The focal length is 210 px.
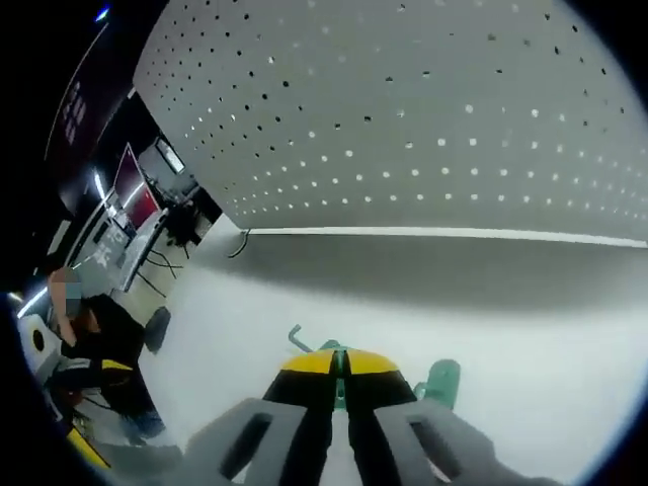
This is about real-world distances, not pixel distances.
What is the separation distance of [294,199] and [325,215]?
42mm

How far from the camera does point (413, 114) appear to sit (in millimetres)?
122

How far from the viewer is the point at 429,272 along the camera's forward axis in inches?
7.25

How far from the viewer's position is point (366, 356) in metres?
0.099

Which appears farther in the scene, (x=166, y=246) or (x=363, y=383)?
(x=166, y=246)

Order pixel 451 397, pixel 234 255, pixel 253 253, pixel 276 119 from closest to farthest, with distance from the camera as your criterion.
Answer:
pixel 451 397 → pixel 276 119 → pixel 253 253 → pixel 234 255

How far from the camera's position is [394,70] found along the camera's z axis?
0.325ft

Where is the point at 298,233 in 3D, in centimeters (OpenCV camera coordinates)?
(-5.6, -2.2, 30.2)

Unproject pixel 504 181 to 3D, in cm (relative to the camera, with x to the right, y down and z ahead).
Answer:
(13.4, -5.4, 12.7)

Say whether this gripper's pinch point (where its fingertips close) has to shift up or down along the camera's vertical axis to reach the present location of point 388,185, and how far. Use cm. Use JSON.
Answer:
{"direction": "up", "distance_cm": 11.2}

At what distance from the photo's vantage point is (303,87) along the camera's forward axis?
0.129 metres

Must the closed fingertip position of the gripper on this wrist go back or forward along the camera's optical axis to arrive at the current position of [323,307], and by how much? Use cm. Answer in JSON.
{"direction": "forward", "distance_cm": 8.0}

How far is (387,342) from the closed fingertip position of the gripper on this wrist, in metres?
0.049

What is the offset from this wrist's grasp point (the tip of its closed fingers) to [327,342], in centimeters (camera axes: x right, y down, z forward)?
(-2.0, 2.9, 5.2)

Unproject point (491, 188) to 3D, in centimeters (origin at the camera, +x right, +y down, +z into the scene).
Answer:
(12.7, -4.9, 13.8)

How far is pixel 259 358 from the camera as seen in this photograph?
0.635ft

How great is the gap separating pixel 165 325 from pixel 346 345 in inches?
14.79

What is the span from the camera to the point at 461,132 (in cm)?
11.6

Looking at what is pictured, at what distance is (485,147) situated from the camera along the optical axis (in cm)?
11.5

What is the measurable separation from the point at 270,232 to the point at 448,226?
26.0cm

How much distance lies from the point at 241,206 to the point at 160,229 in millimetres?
365

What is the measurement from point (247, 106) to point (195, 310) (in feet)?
1.027

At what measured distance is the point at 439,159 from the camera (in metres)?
0.141

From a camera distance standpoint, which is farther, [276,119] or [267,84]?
[276,119]

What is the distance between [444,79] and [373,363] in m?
0.170

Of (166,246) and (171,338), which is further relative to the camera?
(166,246)

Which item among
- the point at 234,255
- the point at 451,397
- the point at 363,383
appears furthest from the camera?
the point at 234,255
